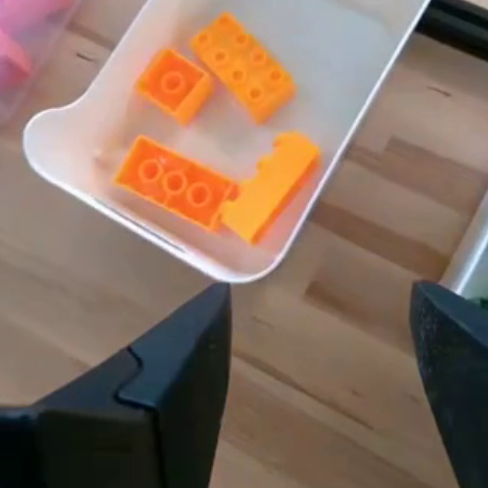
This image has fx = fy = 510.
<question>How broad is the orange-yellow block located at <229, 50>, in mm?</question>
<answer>31</answer>
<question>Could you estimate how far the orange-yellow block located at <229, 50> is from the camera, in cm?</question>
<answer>30</answer>
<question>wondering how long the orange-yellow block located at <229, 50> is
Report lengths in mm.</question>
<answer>66</answer>
